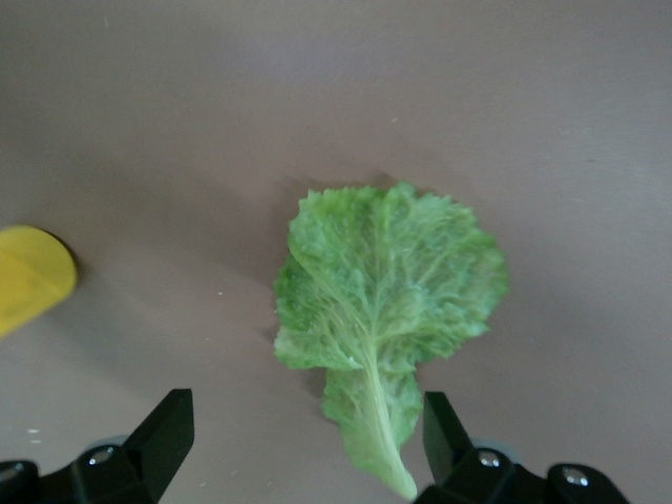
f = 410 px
Splitting the image with a vertical line between the lettuce leaf and the yellow squeeze bottle near (38, 272), is the lettuce leaf in the left or right part?
Answer:
right
To move the yellow squeeze bottle near (38, 272) toward the frame edge it is already nearest, should the wrist yaw left or right?
Answer:
right
